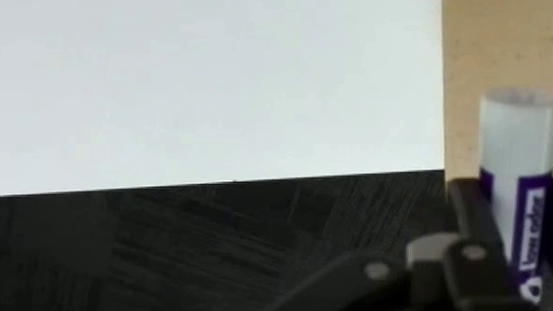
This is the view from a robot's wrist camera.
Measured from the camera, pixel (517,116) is 15 centimetres away.
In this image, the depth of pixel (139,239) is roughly 130 centimetres.
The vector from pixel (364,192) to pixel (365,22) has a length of 83 centimetres.
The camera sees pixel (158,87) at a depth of 39 centimetres.
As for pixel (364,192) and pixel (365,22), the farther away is pixel (364,192).
